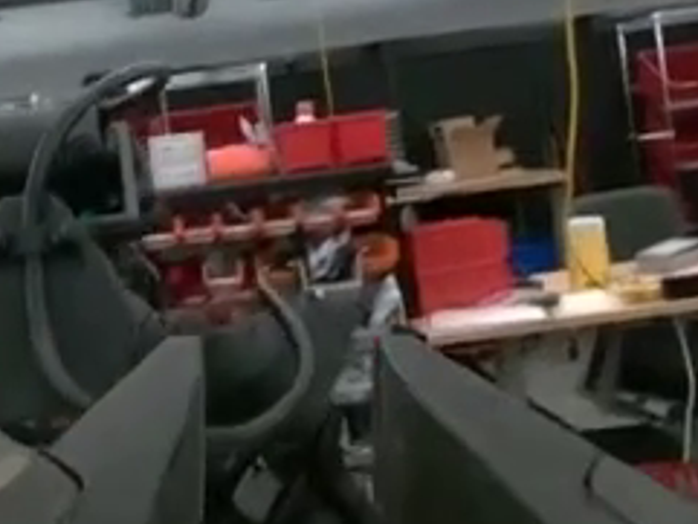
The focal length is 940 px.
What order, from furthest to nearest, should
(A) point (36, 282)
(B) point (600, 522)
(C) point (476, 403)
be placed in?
(A) point (36, 282)
(C) point (476, 403)
(B) point (600, 522)

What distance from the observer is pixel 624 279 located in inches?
107.58

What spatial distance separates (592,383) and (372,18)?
2.88 meters

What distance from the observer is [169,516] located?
0.236 ft

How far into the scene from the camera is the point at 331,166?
7.884ft

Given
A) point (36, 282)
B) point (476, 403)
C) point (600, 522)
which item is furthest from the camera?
point (36, 282)

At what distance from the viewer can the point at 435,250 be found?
2651 mm

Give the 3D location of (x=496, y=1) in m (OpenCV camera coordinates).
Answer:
(0.818, -1.493, 5.490)

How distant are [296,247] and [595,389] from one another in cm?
128.3

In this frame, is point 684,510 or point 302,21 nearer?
point 684,510

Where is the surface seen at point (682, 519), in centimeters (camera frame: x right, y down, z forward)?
(2.2, 1.7, 6.9)

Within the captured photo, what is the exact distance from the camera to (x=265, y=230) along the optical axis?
2.38 metres

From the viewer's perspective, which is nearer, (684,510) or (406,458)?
(684,510)

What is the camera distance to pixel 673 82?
5.33 m

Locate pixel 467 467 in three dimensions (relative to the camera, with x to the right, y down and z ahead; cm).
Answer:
(0.9, 1.6, 7.9)

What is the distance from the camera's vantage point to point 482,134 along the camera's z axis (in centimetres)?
538.0

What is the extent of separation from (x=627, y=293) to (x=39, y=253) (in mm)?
2400

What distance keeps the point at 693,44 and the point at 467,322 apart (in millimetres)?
3543

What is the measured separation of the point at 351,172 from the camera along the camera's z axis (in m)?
2.42

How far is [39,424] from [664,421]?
290.5 centimetres

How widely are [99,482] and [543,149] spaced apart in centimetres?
560.0

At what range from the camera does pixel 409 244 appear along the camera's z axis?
8.591 feet
